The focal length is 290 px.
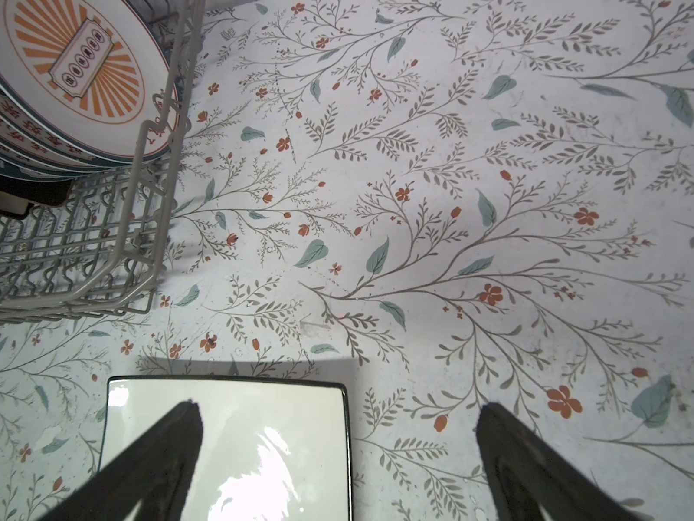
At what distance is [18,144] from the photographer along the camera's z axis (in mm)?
248

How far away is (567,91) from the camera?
255 millimetres

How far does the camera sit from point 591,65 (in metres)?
0.256

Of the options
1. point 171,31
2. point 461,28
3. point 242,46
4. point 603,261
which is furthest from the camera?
point 171,31

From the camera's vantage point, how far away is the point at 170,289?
0.292m

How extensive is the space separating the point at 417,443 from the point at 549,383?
9.7cm

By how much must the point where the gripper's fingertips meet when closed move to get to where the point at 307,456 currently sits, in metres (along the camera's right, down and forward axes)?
(-0.025, 0.081, 0.112)

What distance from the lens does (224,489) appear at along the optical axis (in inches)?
8.64

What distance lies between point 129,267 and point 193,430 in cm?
29.3

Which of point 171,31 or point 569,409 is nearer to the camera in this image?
point 569,409

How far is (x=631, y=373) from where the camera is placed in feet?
0.633

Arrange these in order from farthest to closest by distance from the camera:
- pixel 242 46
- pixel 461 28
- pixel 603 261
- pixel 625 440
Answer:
pixel 242 46, pixel 461 28, pixel 603 261, pixel 625 440

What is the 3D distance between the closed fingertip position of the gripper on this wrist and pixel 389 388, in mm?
138

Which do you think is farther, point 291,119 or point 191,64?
point 191,64

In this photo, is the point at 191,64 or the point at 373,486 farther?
the point at 191,64

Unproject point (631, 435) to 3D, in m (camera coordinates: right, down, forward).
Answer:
(0.174, 0.100, 0.185)

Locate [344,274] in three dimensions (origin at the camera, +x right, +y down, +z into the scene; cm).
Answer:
(-0.3, 1.1, 25.5)

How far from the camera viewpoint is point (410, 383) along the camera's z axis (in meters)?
0.220

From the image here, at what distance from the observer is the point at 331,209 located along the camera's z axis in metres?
0.275

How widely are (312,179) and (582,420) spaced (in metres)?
0.271

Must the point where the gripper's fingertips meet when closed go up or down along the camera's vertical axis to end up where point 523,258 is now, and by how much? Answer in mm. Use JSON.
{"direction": "up", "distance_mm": 50}

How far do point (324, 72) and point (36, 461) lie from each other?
18.42 inches

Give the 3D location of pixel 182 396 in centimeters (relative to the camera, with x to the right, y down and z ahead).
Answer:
(-13.6, 10.4, 23.9)

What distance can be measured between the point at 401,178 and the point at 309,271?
11.6 centimetres

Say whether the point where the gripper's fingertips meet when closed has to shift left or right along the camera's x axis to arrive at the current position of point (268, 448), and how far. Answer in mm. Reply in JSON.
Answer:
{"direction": "left", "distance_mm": 55}

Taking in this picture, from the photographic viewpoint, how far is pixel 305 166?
0.296 metres

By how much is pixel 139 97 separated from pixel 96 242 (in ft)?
0.528
